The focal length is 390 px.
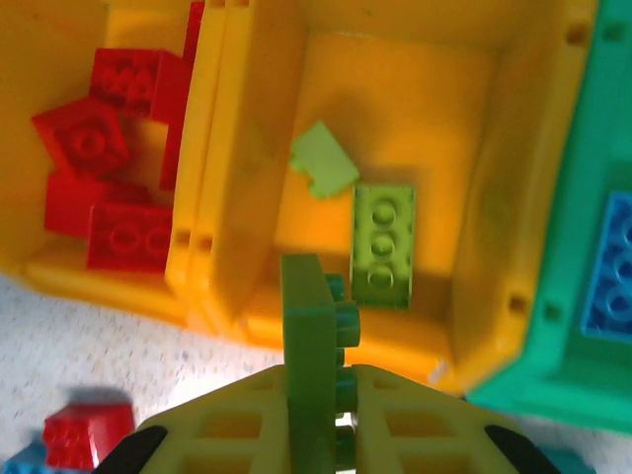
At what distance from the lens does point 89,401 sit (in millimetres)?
250

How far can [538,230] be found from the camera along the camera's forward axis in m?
0.126

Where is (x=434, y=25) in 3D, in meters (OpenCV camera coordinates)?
(0.055, -0.102, 0.181)

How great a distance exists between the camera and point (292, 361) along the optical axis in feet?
0.224

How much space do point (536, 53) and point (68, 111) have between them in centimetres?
21.1

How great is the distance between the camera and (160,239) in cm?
19.3

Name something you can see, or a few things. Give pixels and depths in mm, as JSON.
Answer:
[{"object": "lime green brick", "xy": [308, 316], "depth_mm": 66}, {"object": "blue brick", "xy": [612, 267], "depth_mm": 172}, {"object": "green bin", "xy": [553, 385], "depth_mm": 159}]

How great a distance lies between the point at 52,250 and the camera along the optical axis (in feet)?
0.679

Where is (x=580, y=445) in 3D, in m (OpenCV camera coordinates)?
(0.139, 0.109, 0.203)

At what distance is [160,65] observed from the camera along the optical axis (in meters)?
0.176

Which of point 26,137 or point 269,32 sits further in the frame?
point 26,137

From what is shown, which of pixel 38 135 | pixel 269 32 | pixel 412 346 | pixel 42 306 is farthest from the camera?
pixel 42 306

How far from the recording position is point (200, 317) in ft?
0.568

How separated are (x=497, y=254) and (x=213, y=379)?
0.581 ft

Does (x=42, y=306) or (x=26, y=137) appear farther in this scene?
(x=42, y=306)

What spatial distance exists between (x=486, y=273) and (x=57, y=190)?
0.703 ft

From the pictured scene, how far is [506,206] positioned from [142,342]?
0.714ft

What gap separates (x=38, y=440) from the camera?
25.9 centimetres
